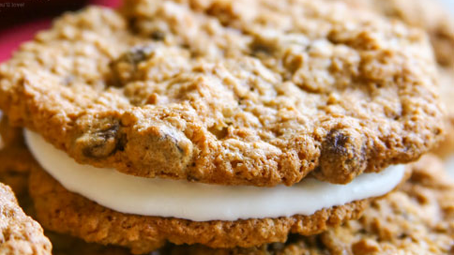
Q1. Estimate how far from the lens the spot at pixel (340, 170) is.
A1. It's about 8.8 inches away.

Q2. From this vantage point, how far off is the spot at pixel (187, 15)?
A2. It's 10.2 inches away.

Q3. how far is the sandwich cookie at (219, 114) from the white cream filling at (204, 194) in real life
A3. 0.6 inches or so.

